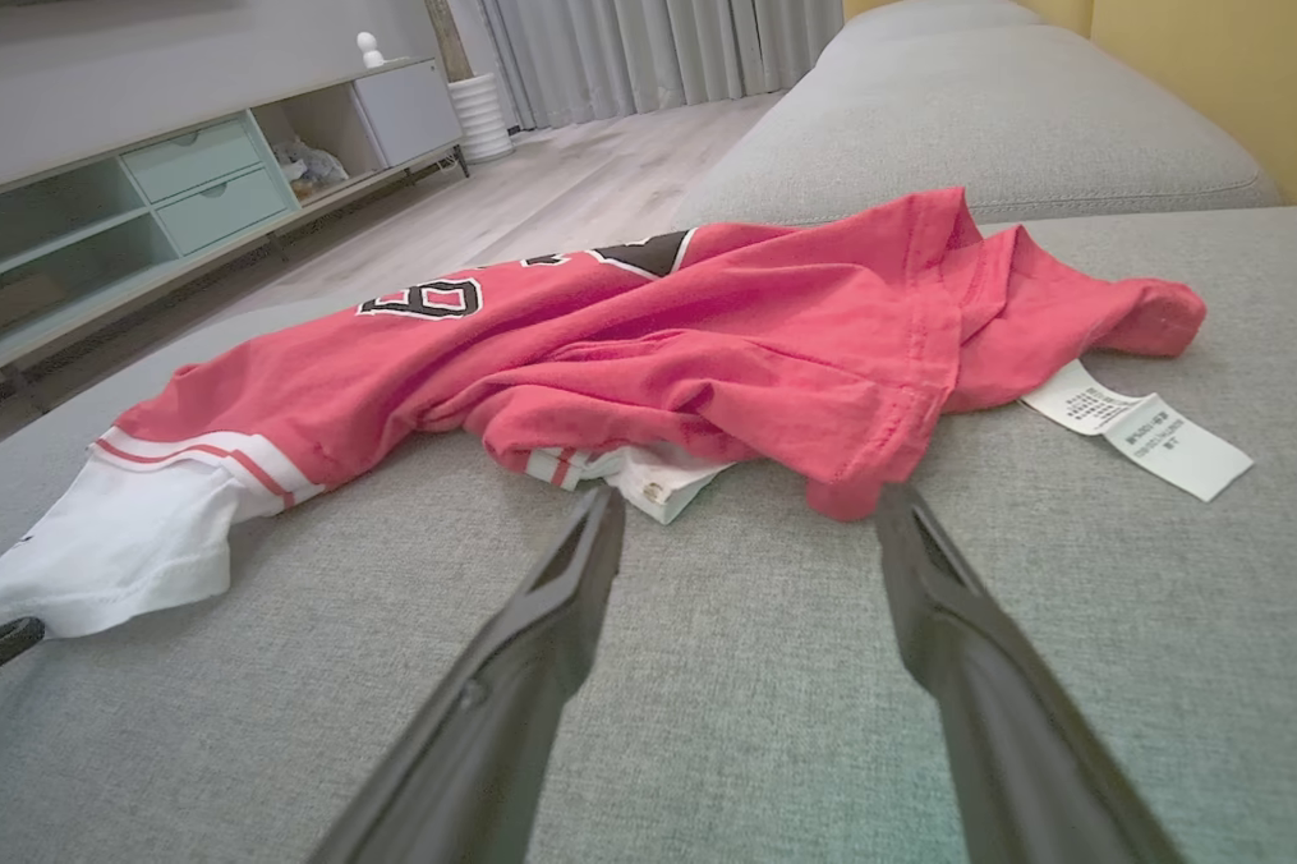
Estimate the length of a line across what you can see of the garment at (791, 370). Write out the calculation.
True size ≈ 44.6 cm
Edges: (79, 478), (1203, 308)
Apparent size = √((1203 - 79)² + (478 - 308)²) = 1137 px
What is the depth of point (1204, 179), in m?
0.49
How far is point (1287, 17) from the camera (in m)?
0.55
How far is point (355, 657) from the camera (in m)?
0.18
